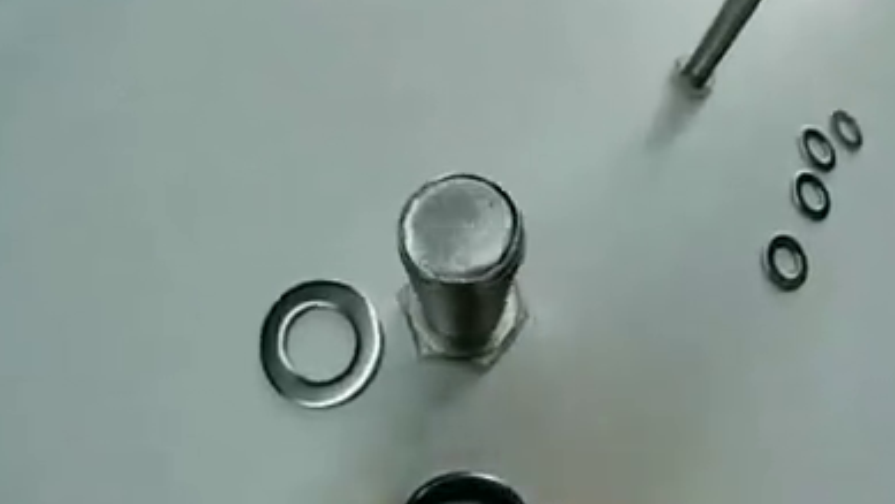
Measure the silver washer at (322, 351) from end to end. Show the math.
Physical size ~ 3.6 cm
Endpoints: (322, 281), (322, 406)
Apparent size = 406 - 281 = 125 px
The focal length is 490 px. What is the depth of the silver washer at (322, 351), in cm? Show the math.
Depth = focal length * physical size / apparent size = 490 * 3.6 / 125 = 14.1 cm
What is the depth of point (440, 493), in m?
0.124
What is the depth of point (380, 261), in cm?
13.9
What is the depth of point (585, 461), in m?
0.128
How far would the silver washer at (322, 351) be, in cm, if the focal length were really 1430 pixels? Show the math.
Depth = focal length * physical size / apparent size = 1430 * 3.6 / 125 = 41.2 cm
